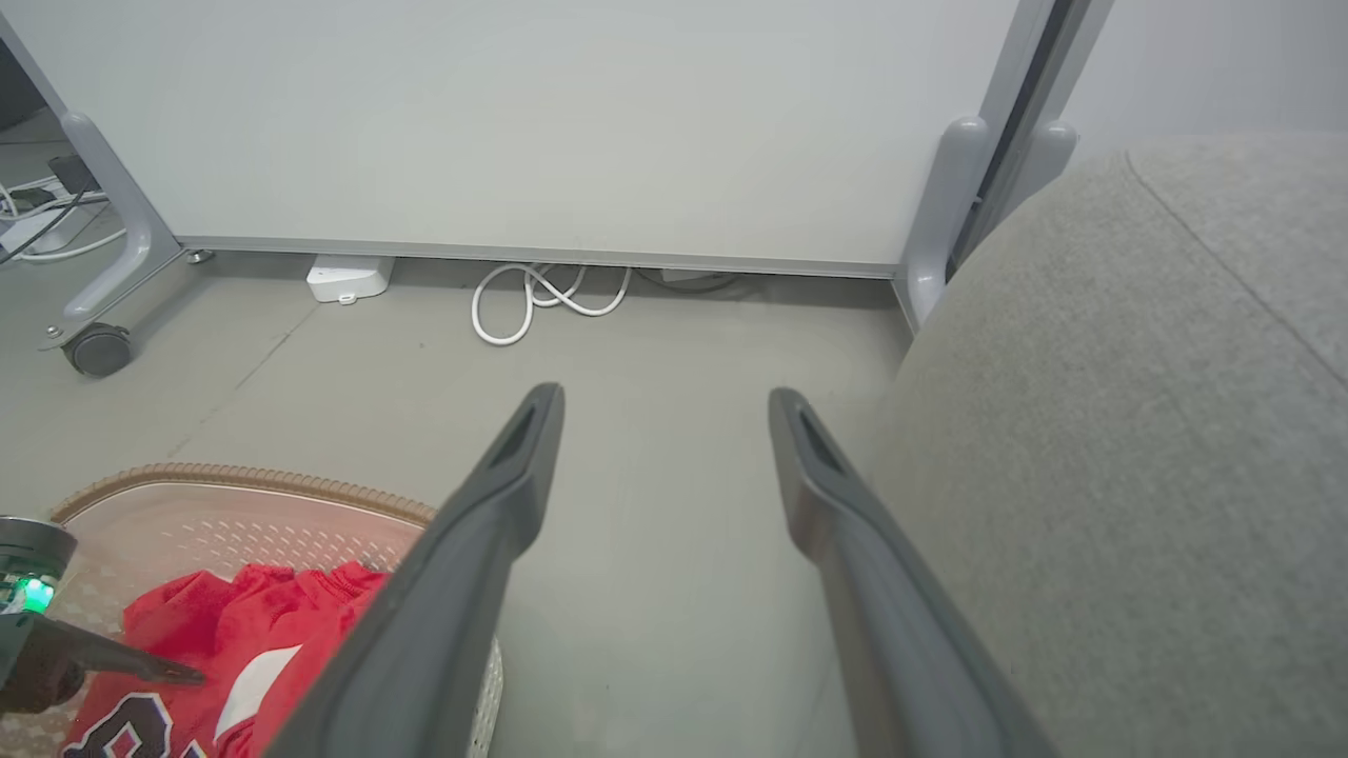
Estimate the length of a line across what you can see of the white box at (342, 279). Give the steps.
Real size ≈ 10.3 cm
Opposite edges: (307, 278), (389, 281)
Size in pixels = sqrt((389 - 307)^2 + (281 - 278)^2) = 82 px
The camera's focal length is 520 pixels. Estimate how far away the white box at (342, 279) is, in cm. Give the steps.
Distance = focal length * real size / size in pixels = 520 * 10.3 / 82 = 65.3 cm
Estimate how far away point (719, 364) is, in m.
0.596
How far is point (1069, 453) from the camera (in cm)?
16.6
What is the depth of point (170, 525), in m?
0.333
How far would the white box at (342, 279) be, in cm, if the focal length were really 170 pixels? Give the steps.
Distance = focal length * real size / size in pixels = 170 * 10.3 / 82 = 21.4 cm
